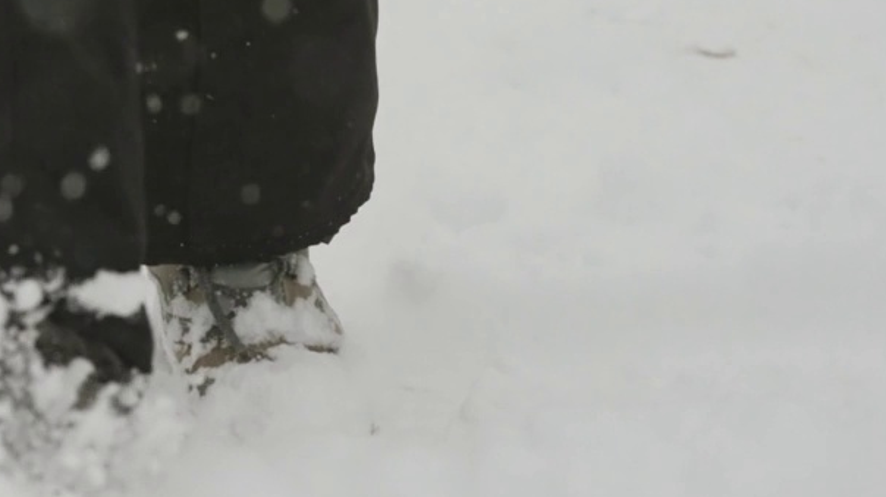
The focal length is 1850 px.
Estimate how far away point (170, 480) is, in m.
1.101
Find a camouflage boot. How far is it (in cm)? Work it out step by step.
Location: (244, 313)
Opposite edges: (163, 314), (333, 308)
Size in the image = √((333 - 163)² + (314 - 308)²) = 170 px
Actual size ≈ 11.5 cm
Distance from the camera = focal length × actual size / size in the image = 1850 × 11.5 / 170 = 125.1 cm
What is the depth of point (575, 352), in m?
1.307
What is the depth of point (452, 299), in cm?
137.5
